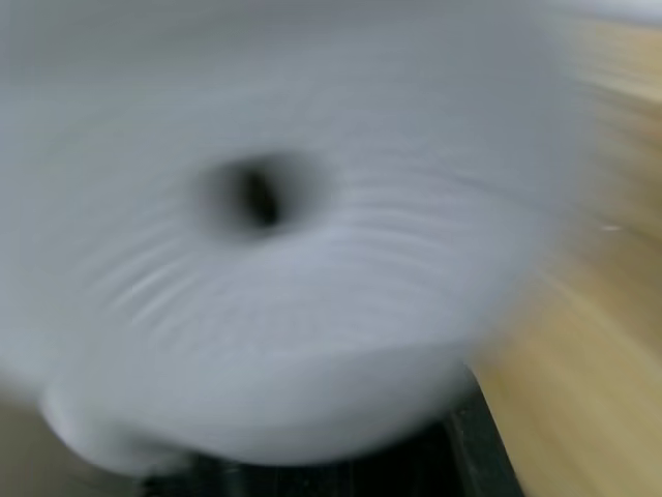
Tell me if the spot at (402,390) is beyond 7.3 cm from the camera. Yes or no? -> Yes.
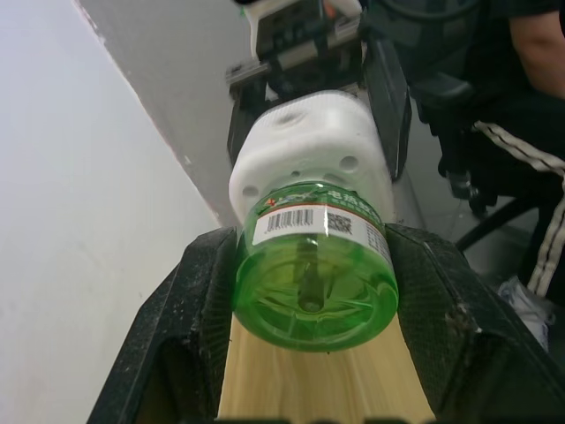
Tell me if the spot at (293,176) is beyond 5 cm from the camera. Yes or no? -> Yes.
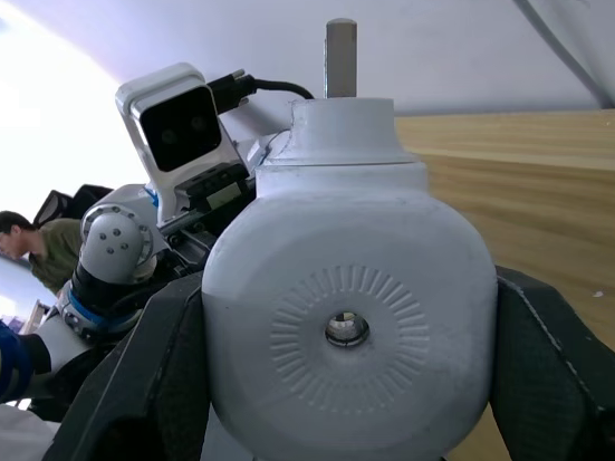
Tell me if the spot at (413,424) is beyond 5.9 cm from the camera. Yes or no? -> Yes.
